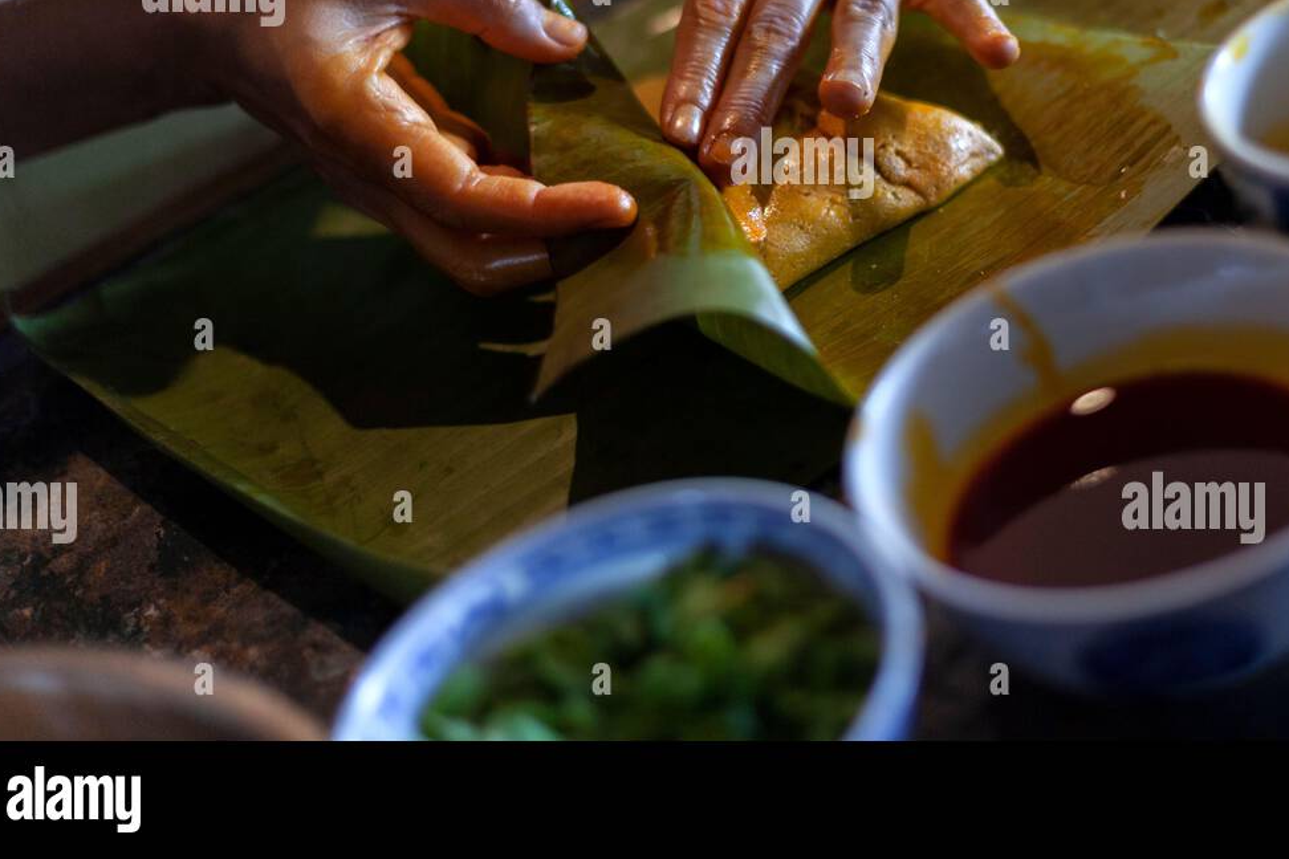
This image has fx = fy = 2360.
What is the true 3D distance from the small bowl with chopped herbs at (654,630) to the folded banana leaf at (619,343)? -> 174 mm or so.
How distant is the bowl of dark sauce at (1146,452) from the yellow dough at (873,190)? -> roughly 192 mm
Give an estimate of the overall length of the blue and white bowl at (613,566). -> Somewhere around 102 mm.
Which has the lower depth value, the folded banana leaf at (619,343) or the small bowl with chopped herbs at (654,630)? -> It looks like the small bowl with chopped herbs is nearer.
